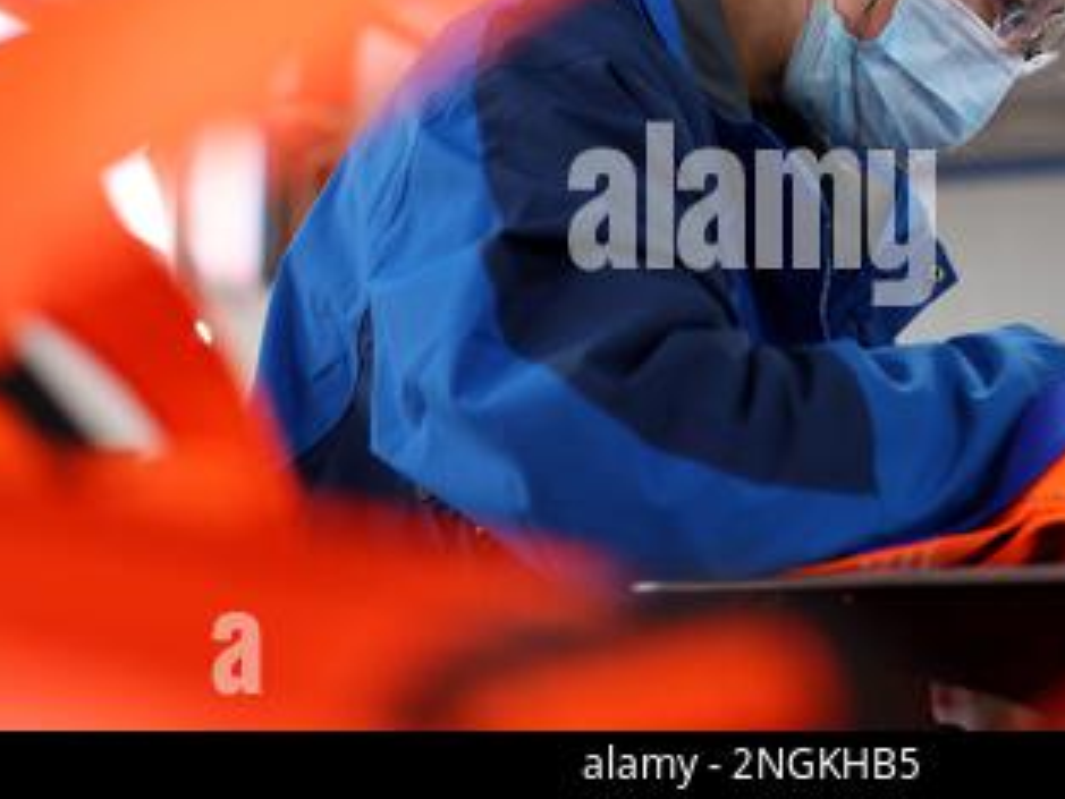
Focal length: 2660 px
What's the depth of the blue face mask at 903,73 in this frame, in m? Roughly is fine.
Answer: 1.73
